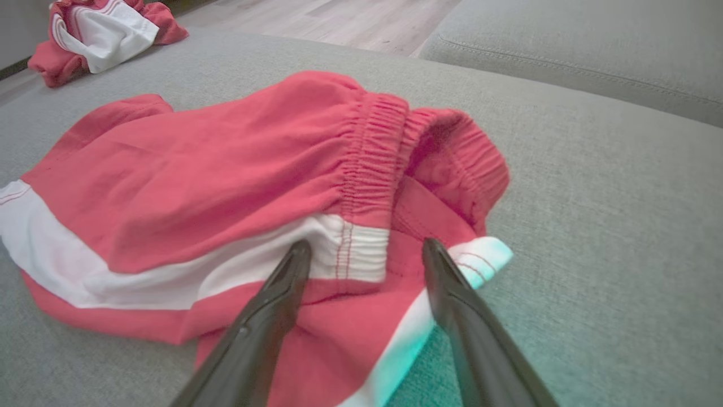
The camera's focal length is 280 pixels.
1. Please compute the straight-line distance between pixel (x=138, y=83) and the elastic waistband at (x=367, y=153). Roughly is fine. Tell me briefly.
Around 0.32m.
2. Tell me how far into the scene pixel (x=138, y=83) sits, measured from the camera. Roughly is fine. Tell me briefly.
Its depth is about 0.28m.
3. how far away is pixel (x=306, y=164) from pixel (x=68, y=268)
Roughly is fine. Tell me briefly.
It's about 0.15m.
